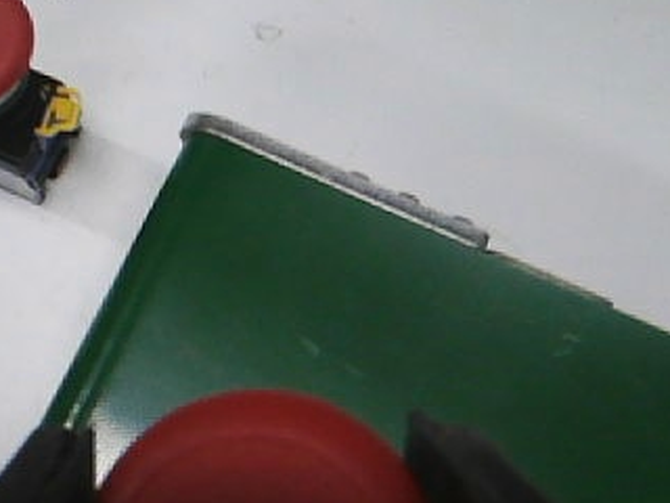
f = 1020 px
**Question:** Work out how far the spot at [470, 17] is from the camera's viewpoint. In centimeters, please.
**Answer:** 35.0 centimeters

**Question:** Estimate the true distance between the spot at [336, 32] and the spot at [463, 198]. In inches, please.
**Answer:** 2.7 inches

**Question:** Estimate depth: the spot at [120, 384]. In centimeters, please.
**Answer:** 23.3 centimeters

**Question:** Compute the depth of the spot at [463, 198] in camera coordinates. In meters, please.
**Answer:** 0.330 meters

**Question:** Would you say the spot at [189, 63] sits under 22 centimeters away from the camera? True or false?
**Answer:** false

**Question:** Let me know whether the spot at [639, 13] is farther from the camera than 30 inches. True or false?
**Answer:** false

